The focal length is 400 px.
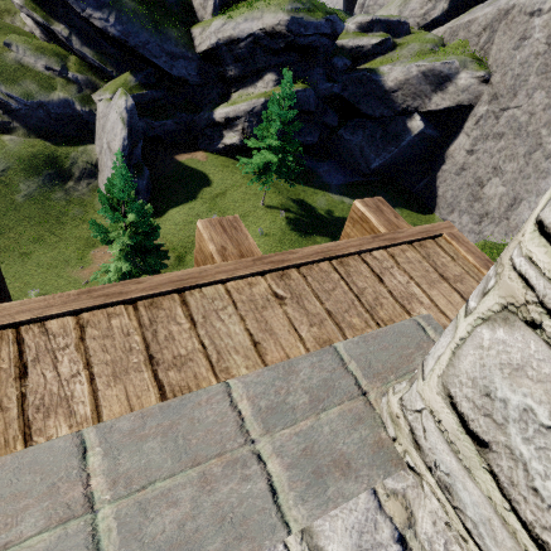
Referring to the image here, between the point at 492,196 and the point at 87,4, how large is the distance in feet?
112

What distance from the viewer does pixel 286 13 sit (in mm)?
28550

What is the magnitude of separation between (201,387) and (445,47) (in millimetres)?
39310

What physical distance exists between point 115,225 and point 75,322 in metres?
20.6

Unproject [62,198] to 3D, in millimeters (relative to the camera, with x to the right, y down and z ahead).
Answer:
(-17040, -6279, 33756)

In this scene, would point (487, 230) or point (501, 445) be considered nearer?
point (501, 445)

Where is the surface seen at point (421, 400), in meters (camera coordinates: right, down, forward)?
(0.52, 0.44, 1.41)

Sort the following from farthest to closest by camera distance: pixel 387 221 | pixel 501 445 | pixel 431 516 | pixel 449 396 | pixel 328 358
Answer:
1. pixel 387 221
2. pixel 328 358
3. pixel 431 516
4. pixel 449 396
5. pixel 501 445

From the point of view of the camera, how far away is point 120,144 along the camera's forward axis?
3088cm

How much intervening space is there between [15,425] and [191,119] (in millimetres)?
39973

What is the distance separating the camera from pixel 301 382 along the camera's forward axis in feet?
5.68

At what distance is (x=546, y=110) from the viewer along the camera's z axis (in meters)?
24.3

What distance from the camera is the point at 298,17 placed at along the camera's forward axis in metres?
28.5

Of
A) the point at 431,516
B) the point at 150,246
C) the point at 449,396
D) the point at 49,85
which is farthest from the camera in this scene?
the point at 49,85

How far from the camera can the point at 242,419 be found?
5.17 ft

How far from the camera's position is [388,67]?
3294 centimetres

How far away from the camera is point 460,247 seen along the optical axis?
2.77 m

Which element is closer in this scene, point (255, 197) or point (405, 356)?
point (405, 356)

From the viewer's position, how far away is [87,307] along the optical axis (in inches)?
73.9

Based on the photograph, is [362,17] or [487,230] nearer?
[487,230]

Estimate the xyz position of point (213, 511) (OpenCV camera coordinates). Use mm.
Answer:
(-192, 756, 1342)

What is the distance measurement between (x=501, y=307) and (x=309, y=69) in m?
34.8

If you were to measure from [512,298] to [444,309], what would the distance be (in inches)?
54.2
